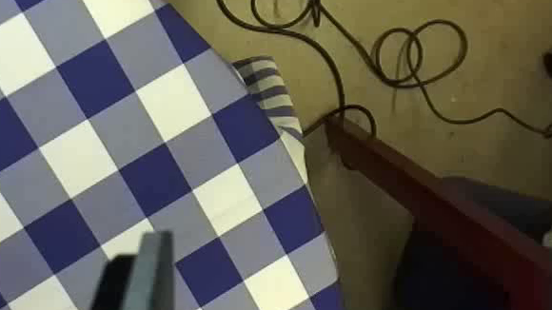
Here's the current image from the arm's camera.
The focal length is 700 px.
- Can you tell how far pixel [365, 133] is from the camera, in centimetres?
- 126.2 centimetres.
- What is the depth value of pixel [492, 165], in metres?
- 1.481 metres.
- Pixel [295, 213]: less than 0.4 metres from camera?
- No.
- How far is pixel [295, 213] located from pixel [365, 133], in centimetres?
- 72.2 centimetres.
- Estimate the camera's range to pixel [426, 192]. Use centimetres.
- 95.7 centimetres.
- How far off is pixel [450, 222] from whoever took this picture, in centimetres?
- 90.3 centimetres.
